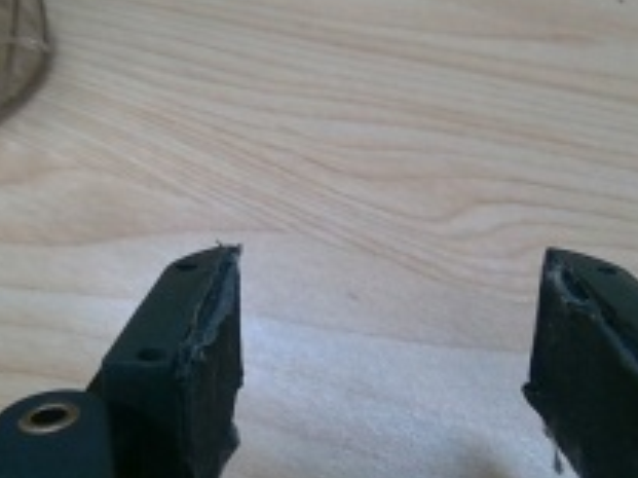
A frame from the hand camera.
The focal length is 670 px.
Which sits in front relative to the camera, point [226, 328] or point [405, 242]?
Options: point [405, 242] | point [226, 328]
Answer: point [226, 328]
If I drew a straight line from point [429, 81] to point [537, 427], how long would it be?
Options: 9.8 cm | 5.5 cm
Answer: 9.8 cm
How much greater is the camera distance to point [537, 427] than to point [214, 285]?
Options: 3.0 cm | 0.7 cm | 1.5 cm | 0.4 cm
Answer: 3.0 cm
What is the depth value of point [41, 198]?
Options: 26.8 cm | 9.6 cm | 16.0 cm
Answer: 16.0 cm
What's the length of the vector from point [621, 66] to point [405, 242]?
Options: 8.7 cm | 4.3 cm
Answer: 8.7 cm
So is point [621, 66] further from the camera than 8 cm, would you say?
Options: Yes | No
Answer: Yes
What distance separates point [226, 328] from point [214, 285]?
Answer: 0.7 cm
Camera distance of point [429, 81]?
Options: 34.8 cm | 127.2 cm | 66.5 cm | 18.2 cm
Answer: 18.2 cm
